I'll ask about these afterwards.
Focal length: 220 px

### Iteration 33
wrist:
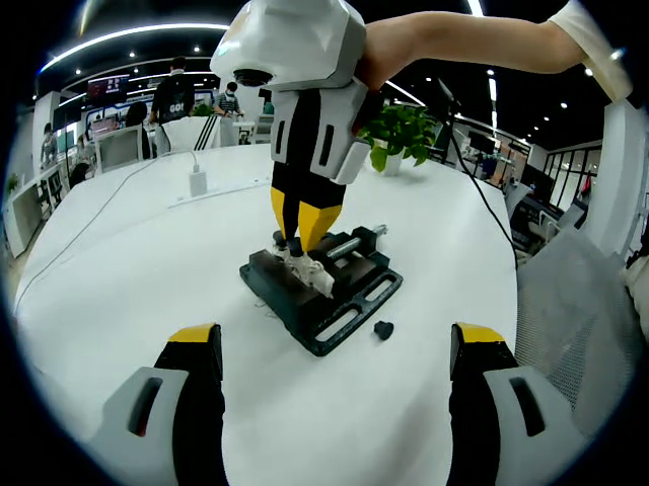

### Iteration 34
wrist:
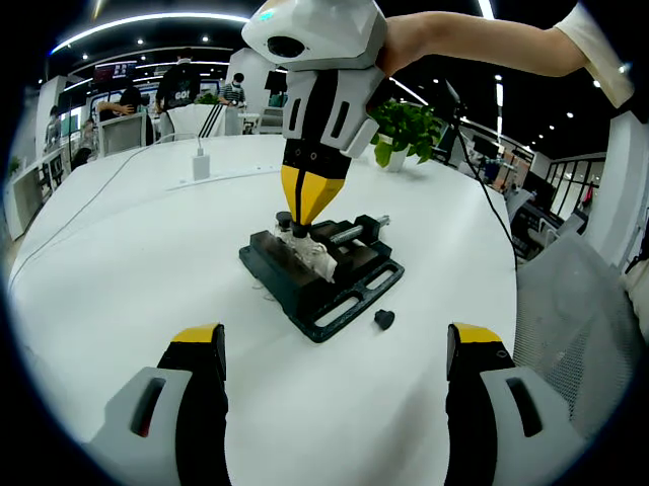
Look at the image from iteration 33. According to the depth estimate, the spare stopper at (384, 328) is 18 centimeters from the camera.

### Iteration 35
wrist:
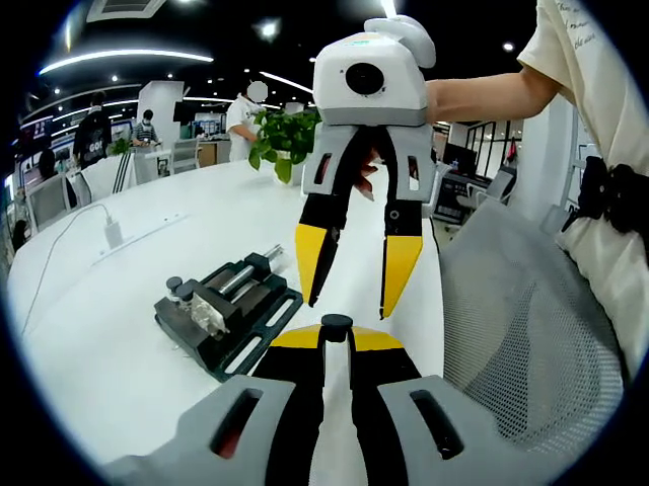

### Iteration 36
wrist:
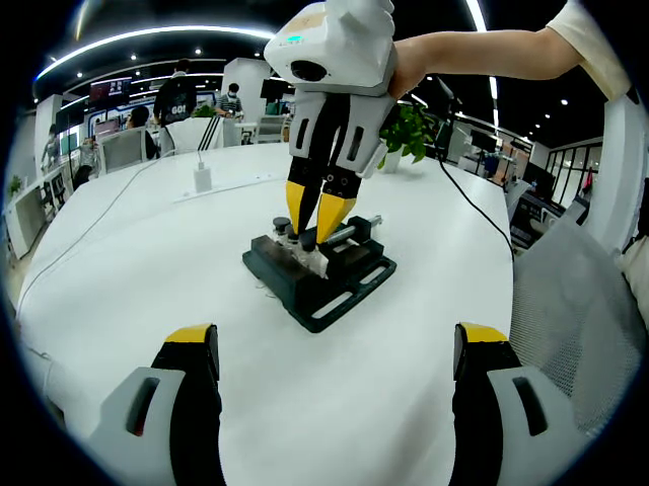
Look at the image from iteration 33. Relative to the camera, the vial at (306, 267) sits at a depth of 19 centimeters.
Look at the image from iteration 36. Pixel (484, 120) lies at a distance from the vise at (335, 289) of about 632 centimeters.
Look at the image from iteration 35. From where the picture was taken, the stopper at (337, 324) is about 12 centimeters away.
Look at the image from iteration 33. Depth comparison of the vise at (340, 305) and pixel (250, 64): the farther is the vise at (340, 305).
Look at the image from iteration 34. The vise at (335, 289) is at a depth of 19 centimeters.
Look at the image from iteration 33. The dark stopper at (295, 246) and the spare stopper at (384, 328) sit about 11 centimeters from each other.
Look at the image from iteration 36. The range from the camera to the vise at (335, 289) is 22 centimeters.
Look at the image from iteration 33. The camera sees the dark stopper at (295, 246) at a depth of 18 centimeters.
